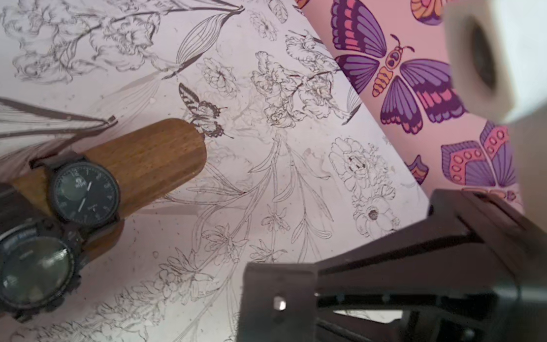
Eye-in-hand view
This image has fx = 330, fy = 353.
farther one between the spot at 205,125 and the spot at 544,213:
The spot at 205,125
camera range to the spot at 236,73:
496 millimetres
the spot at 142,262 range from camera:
290 millimetres
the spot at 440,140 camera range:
611 millimetres
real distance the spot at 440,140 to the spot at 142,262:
543 millimetres
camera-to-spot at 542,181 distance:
102 millimetres
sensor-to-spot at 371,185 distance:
539 millimetres
